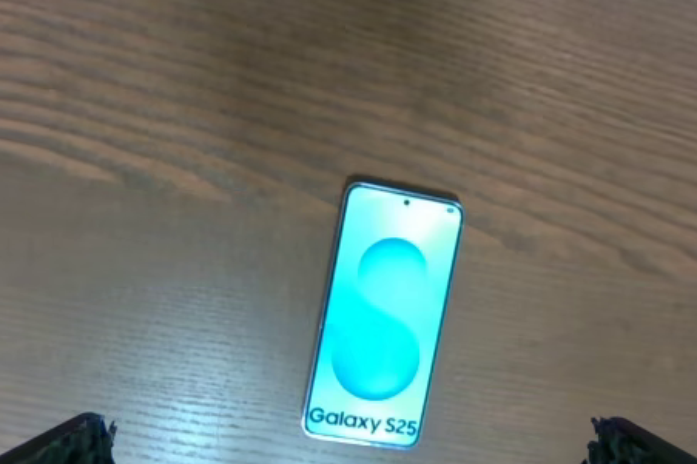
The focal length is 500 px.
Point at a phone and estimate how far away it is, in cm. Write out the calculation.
Position in the image: (398, 235)
Edges: (359, 442), (407, 186)
Apparent size = √((407 − 359)² + (442 − 186)²) = 260 px
True size ≈ 15.1 cm
Depth = focal length × true size / apparent size = 500 × 15.1 / 260 = 29.0 cm
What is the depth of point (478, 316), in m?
0.30
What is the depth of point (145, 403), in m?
0.28
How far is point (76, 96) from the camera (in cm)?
25.9
